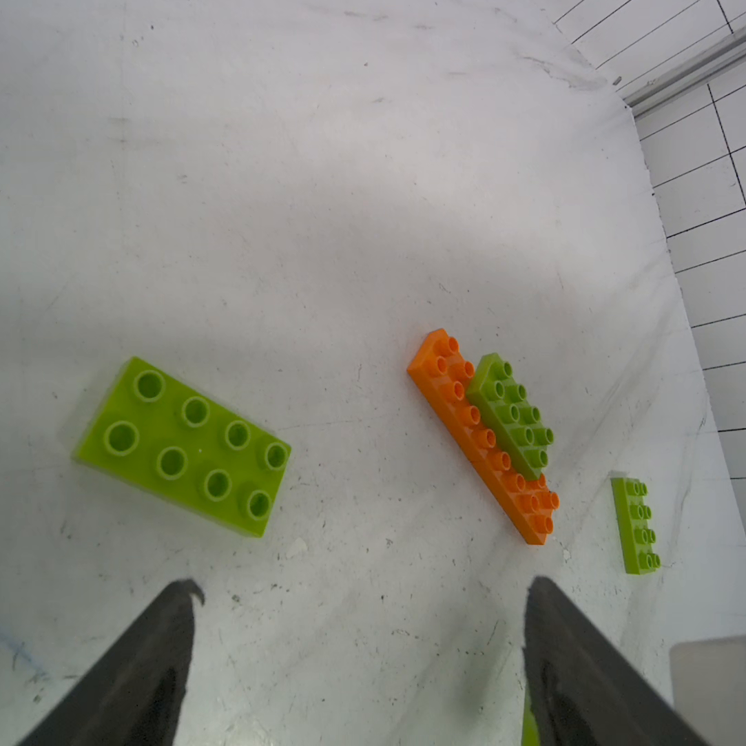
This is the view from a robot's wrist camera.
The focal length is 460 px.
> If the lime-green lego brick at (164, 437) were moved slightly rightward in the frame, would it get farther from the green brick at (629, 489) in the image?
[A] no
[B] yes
[A]
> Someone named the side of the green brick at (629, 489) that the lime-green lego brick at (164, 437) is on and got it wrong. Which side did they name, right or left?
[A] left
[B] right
[B]
